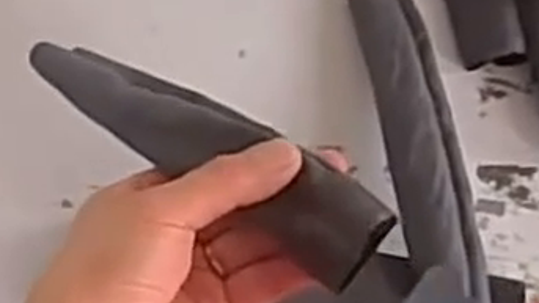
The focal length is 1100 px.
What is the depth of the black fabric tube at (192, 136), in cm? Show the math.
Edges: (38, 42), (362, 267)
Physical size ~ 16.3 cm
Size in the image = sqrt((362 - 38)**2 + (267 - 42)**2) = 394 px
Distance = focal length * physical size / size in the image = 1100 * 16.3 / 394 = 45.5 cm
